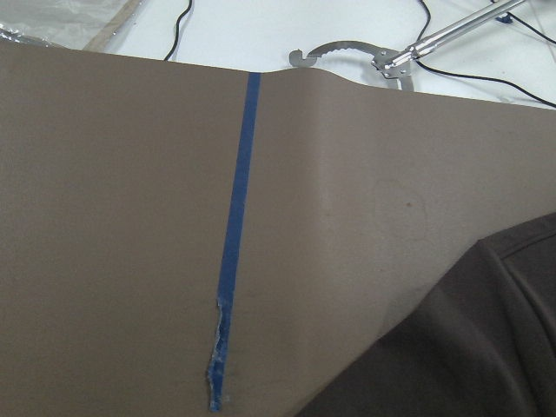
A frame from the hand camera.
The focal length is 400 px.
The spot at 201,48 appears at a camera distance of 505 mm.
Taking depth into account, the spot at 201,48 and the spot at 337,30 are 186 mm apart.
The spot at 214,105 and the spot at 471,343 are 247 mm apart.
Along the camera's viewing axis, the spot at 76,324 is 228 mm out.
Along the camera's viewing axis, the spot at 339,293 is 252 mm out.
